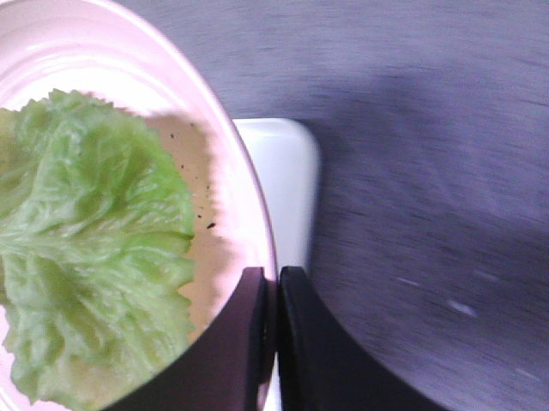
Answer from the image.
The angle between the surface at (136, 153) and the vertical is 50°.
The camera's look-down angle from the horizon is 57°.
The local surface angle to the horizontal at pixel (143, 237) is 19°.
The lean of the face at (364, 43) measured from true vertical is 90°.
